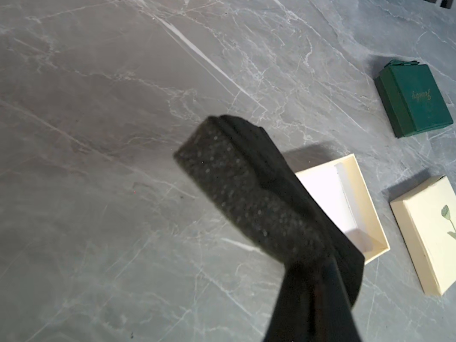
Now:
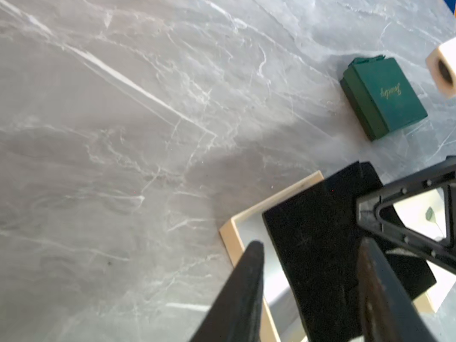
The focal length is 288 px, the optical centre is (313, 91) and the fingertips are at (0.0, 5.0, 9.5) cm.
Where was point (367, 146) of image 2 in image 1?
[393, 142]
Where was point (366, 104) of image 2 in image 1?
[397, 103]
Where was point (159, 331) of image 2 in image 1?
[215, 257]
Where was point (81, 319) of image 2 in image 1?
[160, 235]
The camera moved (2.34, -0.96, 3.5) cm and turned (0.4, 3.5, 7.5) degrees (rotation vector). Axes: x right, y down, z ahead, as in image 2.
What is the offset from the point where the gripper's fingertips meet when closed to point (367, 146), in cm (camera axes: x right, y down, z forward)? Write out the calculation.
Match in image 1: (393, 142)
Lens distortion: small
Without the rotation = (393, 142) rotated by (-0.4, -3.5, -7.5) degrees = (380, 134)
Shift in x = 380 - 367 = 13 px
Pixels from centre = 380 - 313 = 67 px
Depth = (focal length * move right - pixels from centre * move ahead) / shift = (288 * 2.34 - 67 * 3.5) / 13 = (673.92 - 234.5) / 13 = 439.42 / 13 = 33.8 cm
Right of the camera ~ 6.3 cm
Down from the camera ~ 6.1 cm
Offset = (right, down, depth) - fingertips = (6.3, 6.1, 33.8) - (0.0, 5.0, 9.5) = (6.3, 1.1, 24.3) cm
Between the fingers? no
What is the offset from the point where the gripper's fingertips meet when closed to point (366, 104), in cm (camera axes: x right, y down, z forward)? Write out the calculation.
Match in image 1: (397, 103)
Lens distortion: small
Without the rotation = (397, 103) rotated by (-0.4, -3.5, -7.5) degrees = (379, 95)
Shift in x = 379 - 366 = 13 px
Pixels from centre = 379 - 313 = 66 px
Depth = (focal length * move right - pixels from centre * move ahead) / shift = (288 * 2.34 - 66 * 3.5) / 13 = (673.92 - 231) / 13 = 442.92 / 13 = 34.1 cm
Right of the camera = (x - centre x) * depth / focal length = (366 - 313) * 34.1 / 288 = 6.3 cm
Down from the camera = (y - centre y) * depth / focal length = (104 - 91) * 34.1 / 288 = 1.5 cm
Offset = (right, down, depth) - fingertips = (6.3, 1.5, 34.1) - (0.0, 5.0, 9.5) = (6.3, -3.5, 24.6) cm
Between the fingers? no
